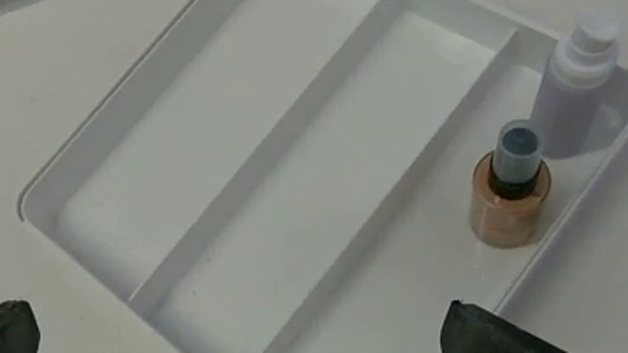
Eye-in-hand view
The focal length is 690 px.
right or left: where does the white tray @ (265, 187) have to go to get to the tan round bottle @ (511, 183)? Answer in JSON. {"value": "right"}
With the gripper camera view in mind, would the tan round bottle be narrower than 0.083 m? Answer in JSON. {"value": true}
